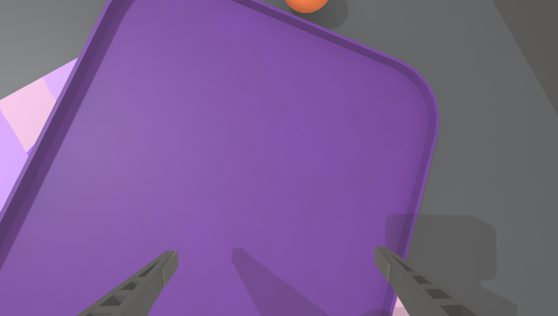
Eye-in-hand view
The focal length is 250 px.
Next: depth of the spot at pixel (525, 53) minus depth of the spot at pixel (142, 191). Give it in cm.

about 107.0 centimetres

does the spot at pixel (532, 213) sit closer to the lens than the tray at (220, 166) does
True or false?

false

What's the depth to the spot at pixel (384, 240) in cm?

about 18.9 centimetres

What distance separates the tray at (220, 166) from the spot at pixel (532, 213) in cm?

about 25.9 centimetres

Say the depth of the spot at pixel (165, 242). Give it in cm.

about 16.8 centimetres

